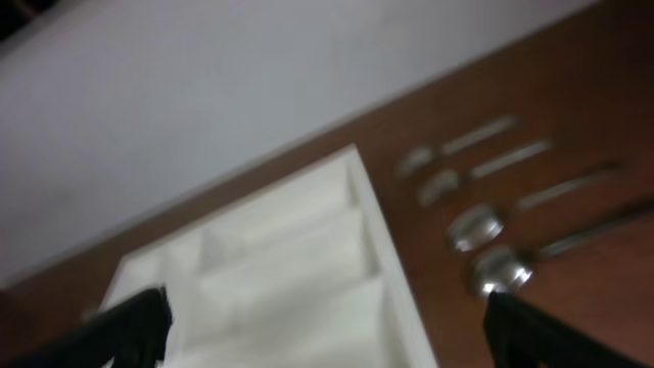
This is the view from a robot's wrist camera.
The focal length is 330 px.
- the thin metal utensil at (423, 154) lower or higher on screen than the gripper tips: higher
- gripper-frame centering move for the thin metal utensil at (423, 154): 0.140 m to the right, 0.090 m down
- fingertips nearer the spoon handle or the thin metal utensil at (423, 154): spoon handle
